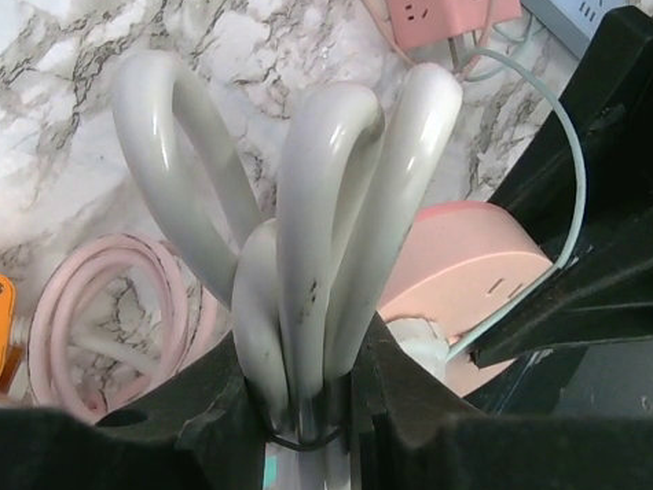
**Based on this photo, what's the distance between the spot at pixel x=351, y=232 and the spot at pixel x=528, y=400 in millimeters? Digits only.**
435

**Based on this photo, what's the distance between the spot at pixel x=66, y=3 and the spot at pixel x=314, y=312 in millimeters? Digits only.**
255

**Based on this photo, what's the distance between the spot at pixel x=308, y=389 and the spot at pixel x=583, y=360 in millimeters? Digits only.**
468

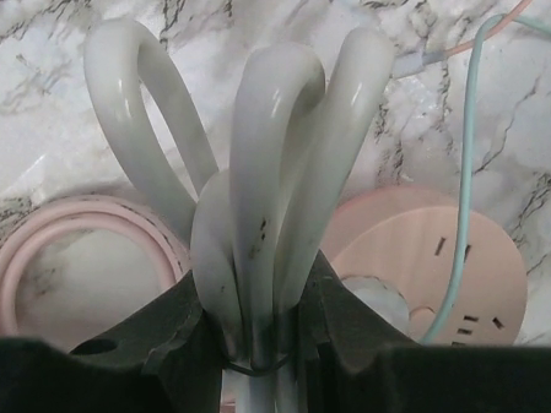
**Based on this photo, what's the distance between the spot at pixel x=30, y=124 and the spot at pixel x=265, y=166 in millimeters? Digits only.**
160

**Based on this photo, what's the distance between the spot at pixel x=477, y=96 and the spot at pixel x=442, y=10 in millimeters? Digits only.**
44

**Based on this photo, what's the distance between the spot at pixel x=79, y=139 and the spot at pixel x=42, y=207 in millimeters? Digits only.**
34

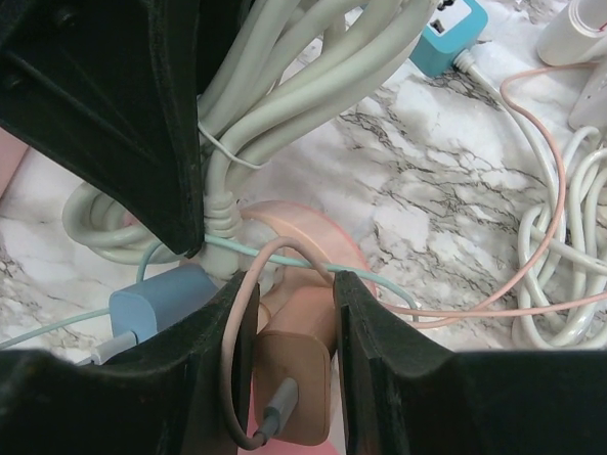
**Based on this photo, what's the distance between the spot at pixel x=91, y=160 and the spot at pixel x=579, y=85 in millimeters? Digits only.**
344

**Based on this photo, what's the distance between the spot at pixel x=271, y=355 and the spot at pixel x=77, y=192 in millimeters? Digits only.**
104

**Based on this photo, what's the distance between the spot at pixel x=181, y=414 and the spot at pixel x=484, y=290 in millimeters? Digits only.**
262

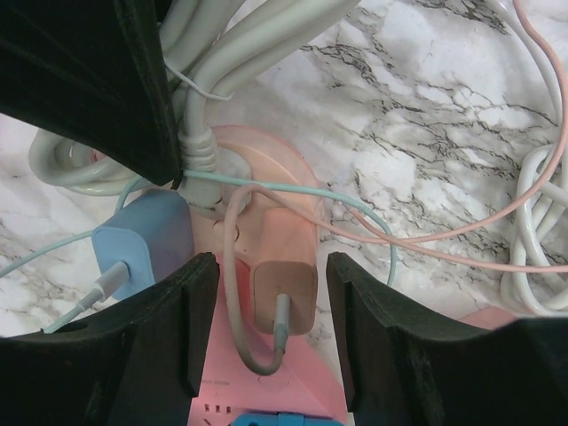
**Based on this photo, what's the distance between the spot at pixel x=261, y=222 and the spot at pixel x=33, y=278 in millimeters? Digits only.**
182

**Based on this photo, what's the distance between the spot at pixel x=207, y=170 and the spot at pixel x=332, y=145 in millimeters? Digits only.**
115

**Based on this photo, what's the distance between the spot at pixel x=419, y=127 and the spot at pixel x=51, y=161 in millimeters? Digits only.**
207

